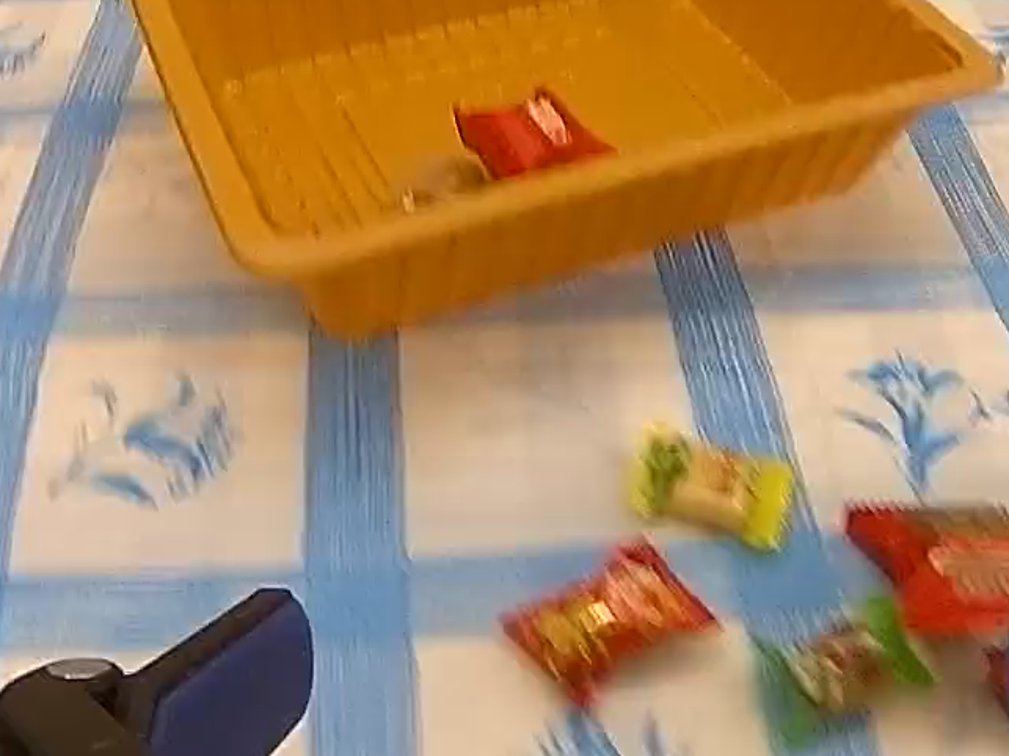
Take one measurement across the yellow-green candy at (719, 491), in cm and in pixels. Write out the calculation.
Real size ~ 4.7 cm
Opposite edges: (633, 467), (791, 512)
Size in the image = sqrt((791 - 633)**2 + (512 - 467)**2) = 164 px
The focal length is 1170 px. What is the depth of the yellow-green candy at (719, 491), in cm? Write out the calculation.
Depth = focal length * real size / size in the image = 1170 * 4.7 / 164 = 33.5 cm
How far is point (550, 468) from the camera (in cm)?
34.2
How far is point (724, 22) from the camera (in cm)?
51.2
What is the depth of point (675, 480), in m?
0.333
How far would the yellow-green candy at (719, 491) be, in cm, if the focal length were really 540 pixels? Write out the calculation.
Depth = focal length * real size / size in the image = 540 * 4.7 / 164 = 15.5 cm
